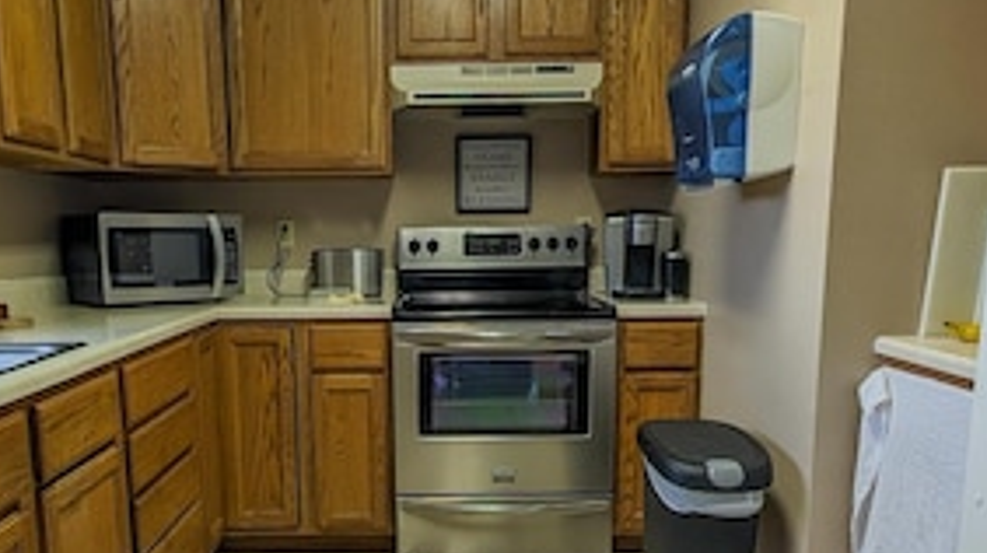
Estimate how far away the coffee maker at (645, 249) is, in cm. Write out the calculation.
Opposite edges: (640, 210), (640, 299)
Actual size ≈ 33.6 cm
Apparent size = 299 − 210 = 89 px
Focal length ≈ 830 px
Depth = focal length × actual size ÷ apparent size = 830 × 33.6 ÷ 89 = 313.3 cm
